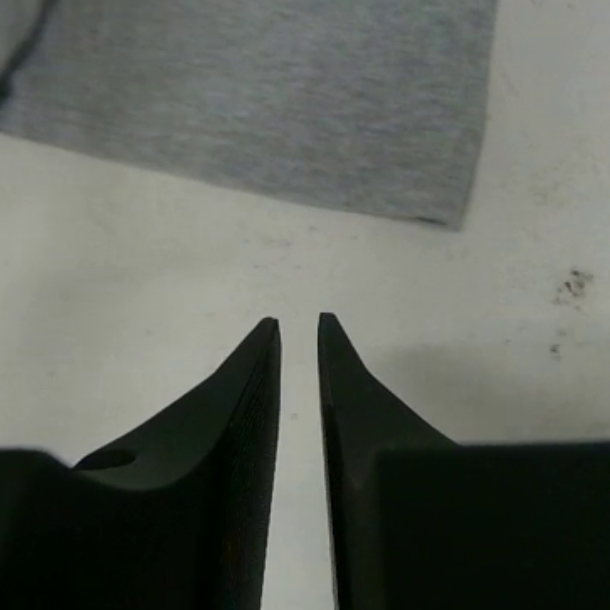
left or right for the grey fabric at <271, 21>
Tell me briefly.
Left, no doubt.

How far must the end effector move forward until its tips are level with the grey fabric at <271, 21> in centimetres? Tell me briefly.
13.1 centimeters forward.

